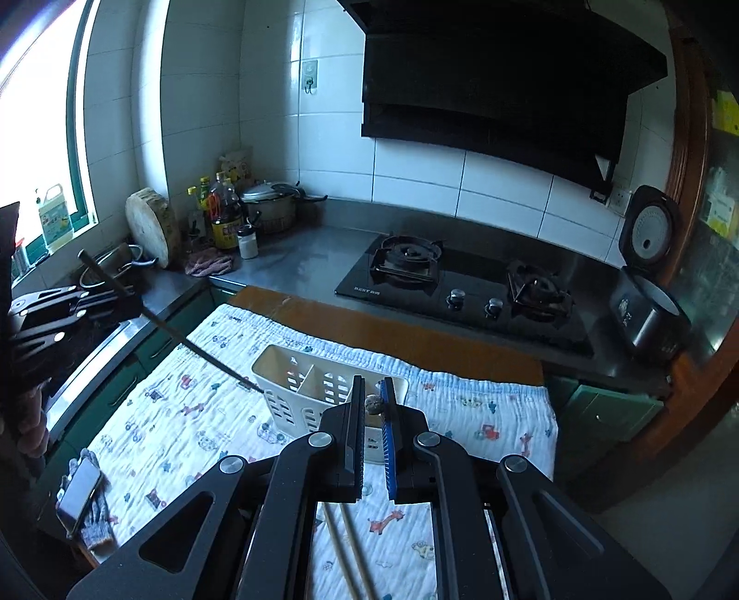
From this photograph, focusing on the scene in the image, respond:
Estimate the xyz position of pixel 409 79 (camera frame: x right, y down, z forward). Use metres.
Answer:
(0.129, -0.733, 0.657)

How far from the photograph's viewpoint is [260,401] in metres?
0.46

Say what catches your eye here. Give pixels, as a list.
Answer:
- holder (296, 383)

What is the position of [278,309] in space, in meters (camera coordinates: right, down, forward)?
(-0.219, -0.013, 0.672)

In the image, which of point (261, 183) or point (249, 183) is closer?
point (261, 183)

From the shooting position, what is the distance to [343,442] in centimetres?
7.8

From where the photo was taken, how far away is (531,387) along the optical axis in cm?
49.7

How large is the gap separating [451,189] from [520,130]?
0.34 metres

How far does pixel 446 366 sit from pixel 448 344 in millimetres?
72

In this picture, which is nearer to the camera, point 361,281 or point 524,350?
point 524,350

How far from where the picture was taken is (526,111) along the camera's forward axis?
1.977ft

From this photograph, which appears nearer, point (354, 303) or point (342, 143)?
point (354, 303)

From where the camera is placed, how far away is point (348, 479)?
0.07 m

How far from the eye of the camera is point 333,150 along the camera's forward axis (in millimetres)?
972

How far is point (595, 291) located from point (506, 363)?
2.297ft

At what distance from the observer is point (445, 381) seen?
513mm

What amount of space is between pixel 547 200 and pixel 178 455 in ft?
4.07

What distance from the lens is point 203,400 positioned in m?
0.45
